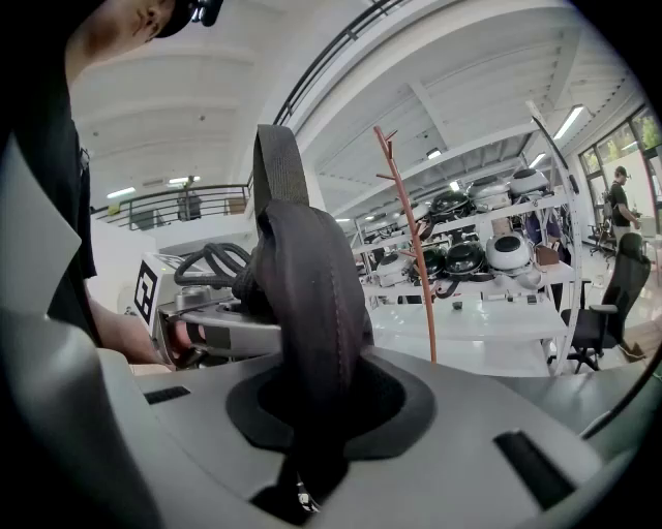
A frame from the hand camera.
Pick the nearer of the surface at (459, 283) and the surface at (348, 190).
surface at (459, 283)
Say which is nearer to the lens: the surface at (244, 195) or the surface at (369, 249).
surface at (369, 249)
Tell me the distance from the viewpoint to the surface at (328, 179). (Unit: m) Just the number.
2.9
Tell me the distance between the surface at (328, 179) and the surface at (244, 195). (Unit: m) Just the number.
2.4
